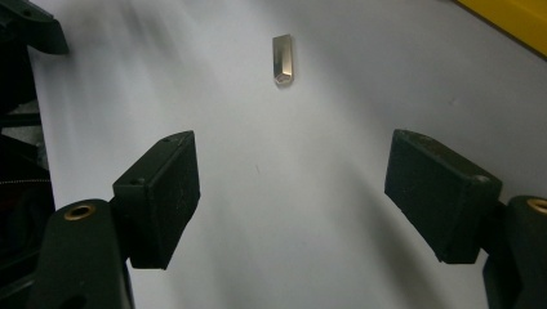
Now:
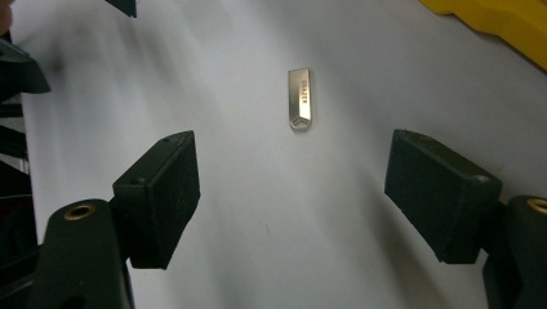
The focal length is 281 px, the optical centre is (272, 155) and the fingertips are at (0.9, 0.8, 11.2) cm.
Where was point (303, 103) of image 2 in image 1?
[286, 62]
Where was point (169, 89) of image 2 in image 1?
[170, 64]
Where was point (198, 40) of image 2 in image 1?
[194, 20]
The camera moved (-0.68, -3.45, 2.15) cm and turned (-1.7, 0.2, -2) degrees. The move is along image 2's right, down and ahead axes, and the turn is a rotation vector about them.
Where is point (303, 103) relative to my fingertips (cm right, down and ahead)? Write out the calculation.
Same point in image 1: (286, 62)
Lens distortion: small
Without the rotation = (286, 62) rotated by (1.7, -0.2, 2) degrees = (289, 53)
Disparity in y = 53 - 103 = -50 px
Pixels from centre = 53 - 155 = -102 px
Depth = (focal length * move down - pixels from centre * move ahead) / disparity = (281 * (-3.45) - (-102) * 2.15) / (-50) = (-969.45 - (-219.3)) / (-50) = -750.15 / (-50) = 15.0 cm
Right of the camera = (x - centre x) * depth / focal length = (303 - 272) * 15.0 / 281 = 1.7 cm
Down from the camera = (y - centre y) * depth / focal length = (103 - 155) * 15.0 / 281 = -2.8 cm
From the fingertips = (right, down, depth) - fingertips = (1.7, -2.8, 15.0) - (0.9, 0.8, 11.2) = (0.8, -3.6, 3.8) cm
Between the fingers? no
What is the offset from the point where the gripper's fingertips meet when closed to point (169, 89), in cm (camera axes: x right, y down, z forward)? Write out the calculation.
Same point in image 1: (170, 64)
Lens distortion: small
Without the rotation = (170, 64) rotated by (1.7, -0.2, 2) degrees = (171, 51)
Disparity in y = 51 - 89 = -38 px
Pixels from centre = 51 - 155 = -104 px
Depth = (focal length * move down - pixels from centre * move ahead) / disparity = (281 * (-3.45) - (-104) * 2.15) / (-38) = (-969.45 - (-223.6)) / (-38) = -745.85 / (-38) = 19.6 cm
Right of the camera = (x - centre x) * depth / focal length = (169 - 272) * 19.6 / 281 = -7.2 cm
Down from the camera = (y - centre y) * depth / focal length = (89 - 155) * 19.6 / 281 = -4.6 cm
From the fingertips = (right, down, depth) - fingertips = (-7.2, -4.6, 19.6) - (0.9, 0.8, 11.2) = (-8.1, -5.4, 8.4) cm
Between the fingers? no
